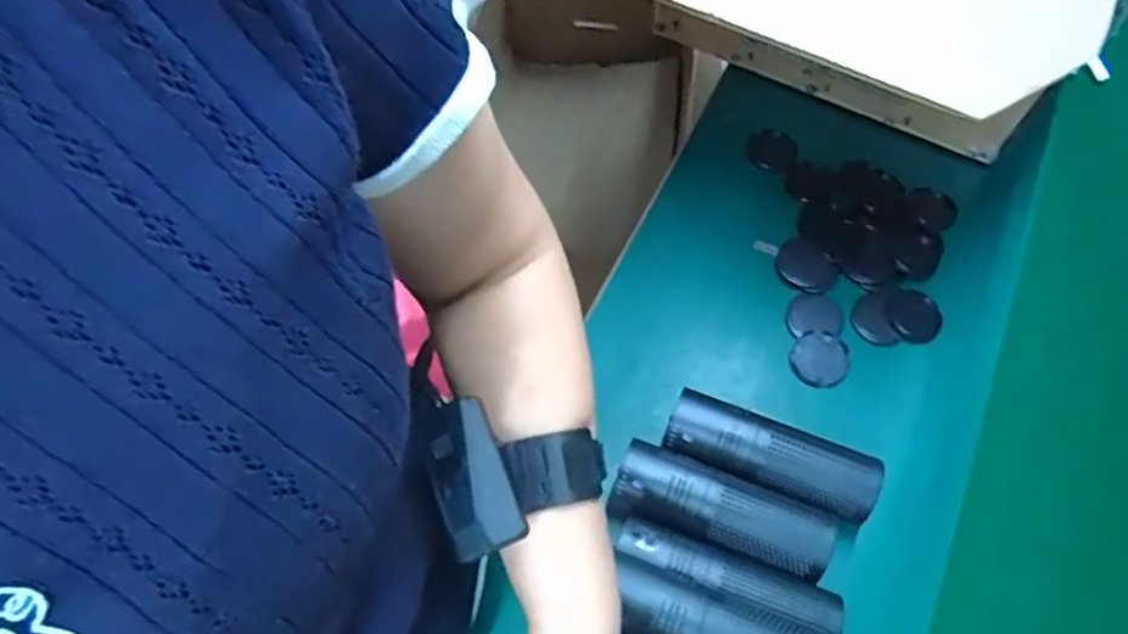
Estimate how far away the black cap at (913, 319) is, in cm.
64.9
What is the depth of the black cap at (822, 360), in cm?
62.3
